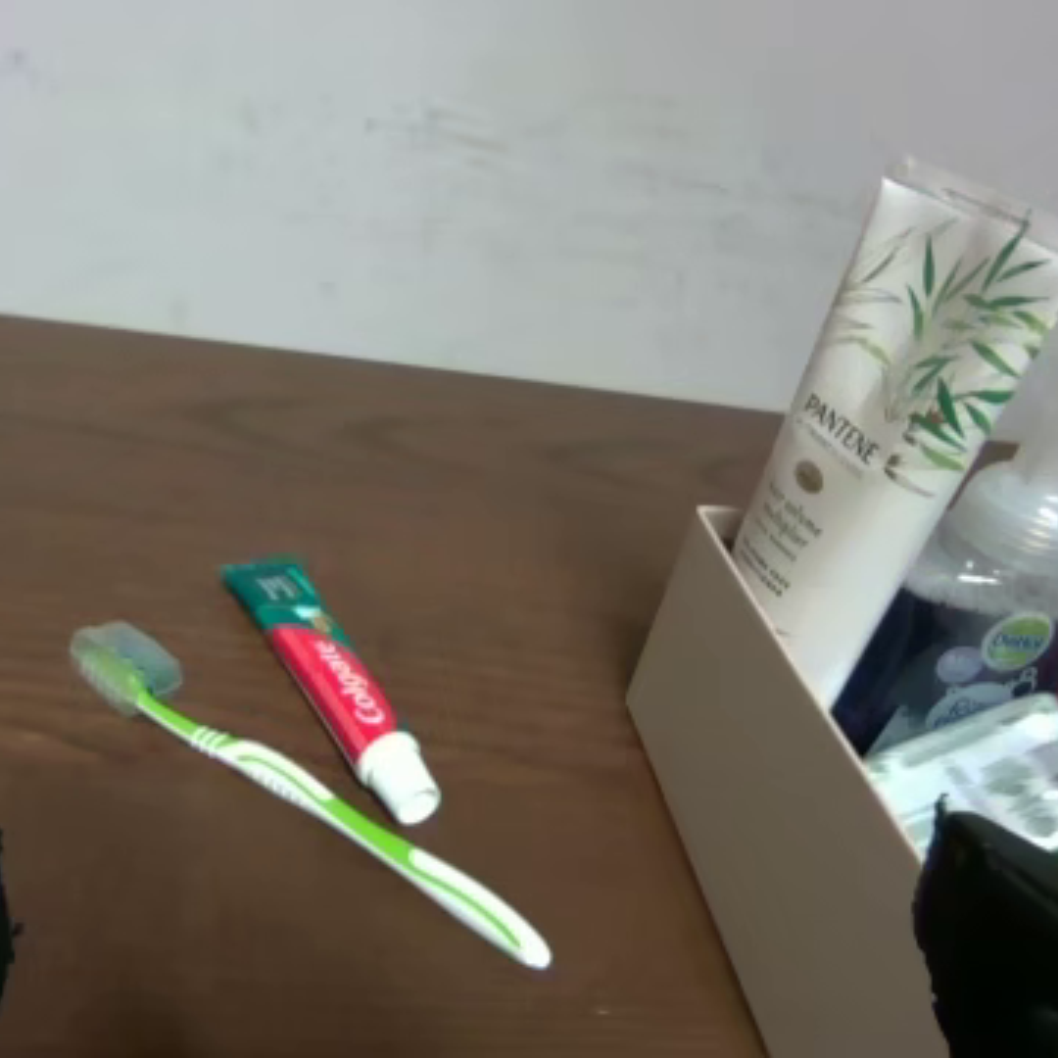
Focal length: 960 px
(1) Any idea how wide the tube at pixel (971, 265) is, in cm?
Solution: approx. 5.4 cm
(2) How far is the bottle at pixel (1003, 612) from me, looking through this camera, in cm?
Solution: approx. 29.9 cm
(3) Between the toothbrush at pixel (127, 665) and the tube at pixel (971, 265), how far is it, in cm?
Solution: approx. 27.8 cm
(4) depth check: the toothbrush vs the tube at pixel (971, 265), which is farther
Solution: the toothbrush
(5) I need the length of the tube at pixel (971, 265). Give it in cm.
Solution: approx. 12.6 cm
